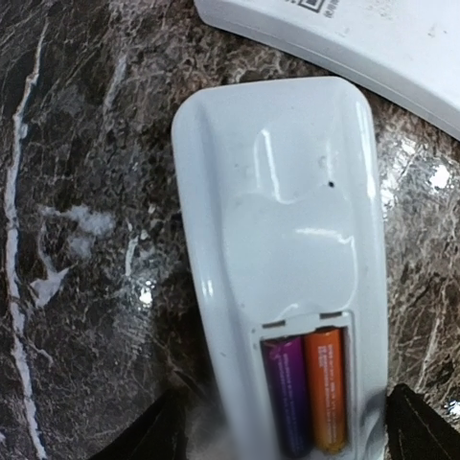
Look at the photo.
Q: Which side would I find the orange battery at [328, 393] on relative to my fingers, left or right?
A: right
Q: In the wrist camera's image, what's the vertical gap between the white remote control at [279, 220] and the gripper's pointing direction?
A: up: 6.1 cm
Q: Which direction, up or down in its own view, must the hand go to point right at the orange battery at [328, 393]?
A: up
